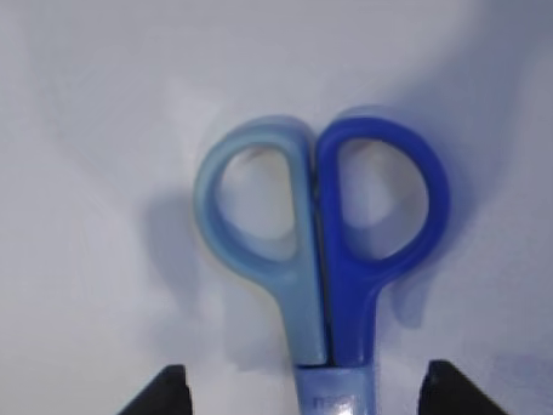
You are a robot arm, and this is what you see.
Query: How far should I advance the hand so its fingertips are level with the blue scissors located at (324, 289)? Tell me briefly.
Result: About 1.8 centimetres, forward only.
Query: Teleop check: in the wrist view, should I jog up or down to line up with the blue scissors located at (324, 289), and how far? Tell me briefly.
Result: About 1.1 centimetres up.
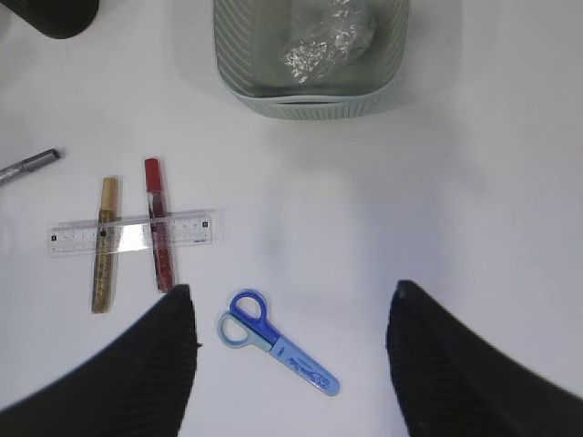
Query: How far should I advance the hand so its fingertips are level with the blue scissors located at (264, 336)? Tell me briefly.
Result: About 22.0 centimetres, forward only.
Query: Teleop check: in the wrist view, should I jog up or down to line up with the blue scissors located at (264, 336), and how far? Tell me briefly.
Result: About 20.7 centimetres down.
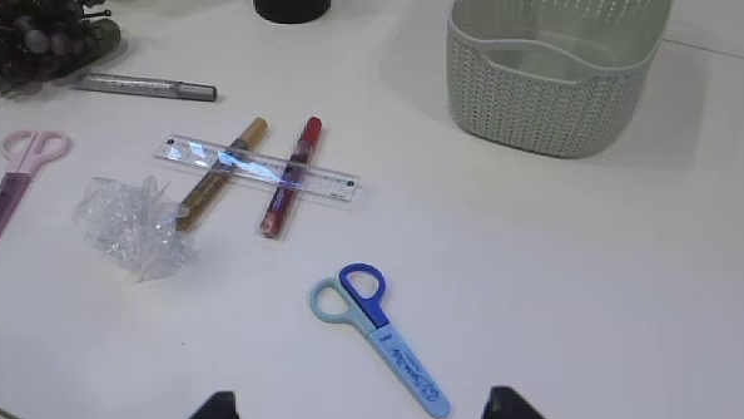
Query: How far should I advance the hand so its fingertips are level with the blue scissors located at (366, 316)? Tell me briefly.
Result: About 25.0 centimetres, forward only.
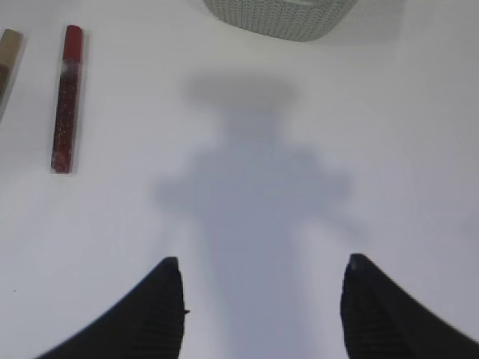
Query: How far should I advance the hand so its fingertips are level with the red glitter glue tube located at (72, 55)? Tell me briefly.
Result: About 26.9 centimetres, forward only.
